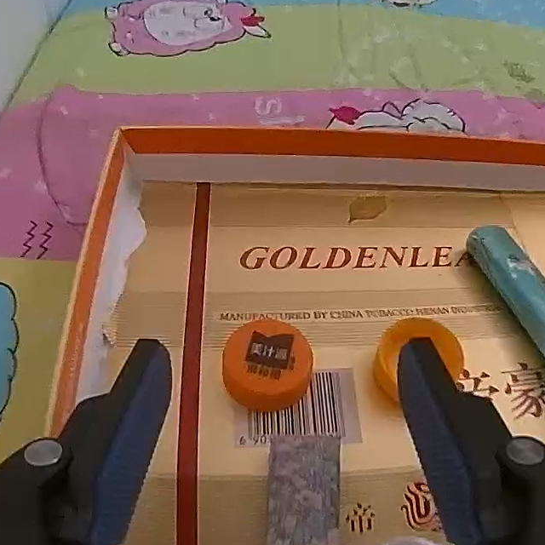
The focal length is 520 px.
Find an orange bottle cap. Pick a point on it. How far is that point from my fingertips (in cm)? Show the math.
Where the fingertips would meet: at (286, 350), depth ≈ 13.1 cm
Orange bottle cap: at (267, 355), depth ≈ 16.4 cm
Forward = object depth - fingertip depth = 16.4 - 13.1 = 3.3 cm
Right of the fingertips ≈ -0.6 cm
Down from the fingertips ≈ 1.1 cm
Distance = √(forward² + right² + down²) = √(3.3² + (-0.6)² + 1.1²) = 3.5 cm
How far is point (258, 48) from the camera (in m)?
0.342
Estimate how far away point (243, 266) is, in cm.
20.8
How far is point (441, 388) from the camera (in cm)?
9.6
